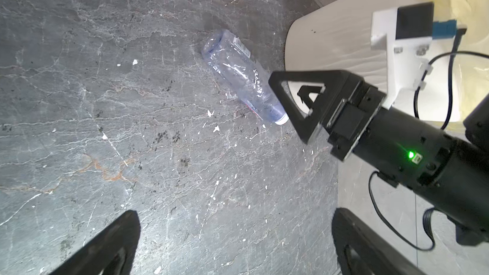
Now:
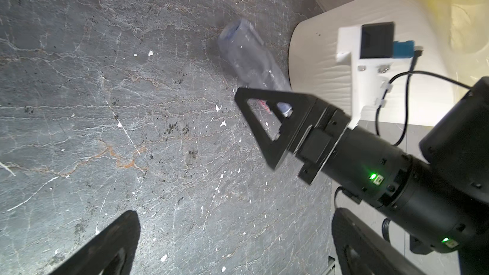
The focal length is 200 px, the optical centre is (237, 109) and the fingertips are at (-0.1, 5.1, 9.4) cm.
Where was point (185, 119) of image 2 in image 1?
[175, 127]
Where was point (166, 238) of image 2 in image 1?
[159, 250]
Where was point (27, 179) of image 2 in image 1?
[8, 198]
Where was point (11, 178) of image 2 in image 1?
out of view
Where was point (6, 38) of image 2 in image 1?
out of view
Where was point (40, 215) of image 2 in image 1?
[22, 233]
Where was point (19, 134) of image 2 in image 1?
out of view
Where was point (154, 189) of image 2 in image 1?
[144, 200]
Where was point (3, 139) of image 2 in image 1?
out of view
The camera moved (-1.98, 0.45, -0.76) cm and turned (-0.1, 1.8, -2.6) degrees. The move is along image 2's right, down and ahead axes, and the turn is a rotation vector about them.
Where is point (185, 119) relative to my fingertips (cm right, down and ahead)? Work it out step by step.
Match in image 1: (175, 127)
Lens distortion: small
Without the rotation = (175, 127) rotated by (0.1, -1.8, 2.6) degrees = (167, 124)
Shift in x = 167 − 185 = -18 px
Pixels from centre = 167 − 237 = -70 px
Depth = (focal length × move right − pixels from centre × move ahead) ÷ shift = (200 × (-1.98) − (-70) × (-0.76)) ÷ (-18) = (-396 − 53.2) ÷ (-18) = -449.2 ÷ (-18) = 25.0 cm
Right of the camera = (x − centre x) × depth ÷ focal length = (185 − 237) × 25.0 ÷ 200 = -6.5 cm
Down from the camera = (y − centre y) × depth ÷ focal length = (119 − 109) × 25.0 ÷ 200 = 1.2 cm
Offset = (right, down, depth) − fingertips = (-6.5, 1.2, 25.0) − (-0.1, 5.1, 9.4) = (-6.4, -3.9, 15.6) cm
Between the fingers? no
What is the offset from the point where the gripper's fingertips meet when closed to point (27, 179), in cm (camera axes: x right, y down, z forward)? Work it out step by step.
Match in image 1: (8, 198)
Lens distortion: small
Without the rotation = (8, 198) rotated by (0.1, -1.8, 2.6) degrees = (-11, 190)
Shift in x = -11 − 27 = -38 px
Pixels from centre = -11 − 237 = -248 px
Depth = (focal length × move right − pixels from centre × move ahead) ÷ shift = (200 × (-1.98) − (-248) × (-0.76)) ÷ (-38) = (-396 − 188.48) ÷ (-38) = -584.48 ÷ (-38) = 15.4 cm
Right of the camera ≈ -16.2 cm
Down from the camera ≈ 5.1 cm
Offset = (right, down, depth) − fingertips = (-16.2, 5.1, 15.4) − (-0.1, 5.1, 9.4) = (-16.1, 0.0, 6.0) cm
Between the fingers? no
